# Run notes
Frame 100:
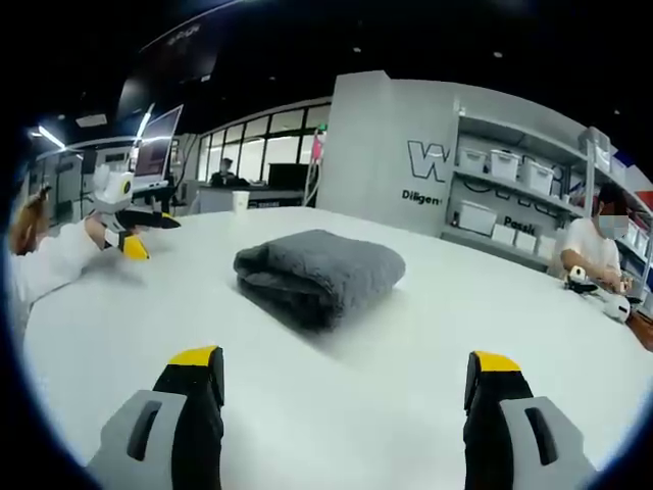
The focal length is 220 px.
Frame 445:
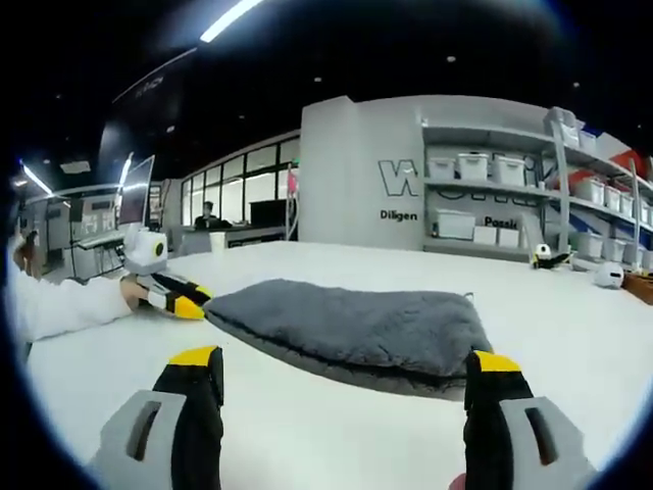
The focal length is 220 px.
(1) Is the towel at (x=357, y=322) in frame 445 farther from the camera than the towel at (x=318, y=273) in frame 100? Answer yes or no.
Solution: yes
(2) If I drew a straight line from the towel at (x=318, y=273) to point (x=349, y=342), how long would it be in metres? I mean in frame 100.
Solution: 0.08
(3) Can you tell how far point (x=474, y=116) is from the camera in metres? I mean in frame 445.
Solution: 1.84
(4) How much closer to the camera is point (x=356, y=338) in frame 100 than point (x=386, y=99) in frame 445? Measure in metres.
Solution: 2.08
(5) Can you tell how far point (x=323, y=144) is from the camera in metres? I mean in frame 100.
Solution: 2.68
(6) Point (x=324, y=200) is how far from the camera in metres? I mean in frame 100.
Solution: 2.91
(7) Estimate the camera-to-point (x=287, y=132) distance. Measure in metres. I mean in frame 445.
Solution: 3.52
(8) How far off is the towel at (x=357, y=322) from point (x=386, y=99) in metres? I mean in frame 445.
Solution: 3.04
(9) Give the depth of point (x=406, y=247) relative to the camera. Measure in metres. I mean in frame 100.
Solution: 0.62
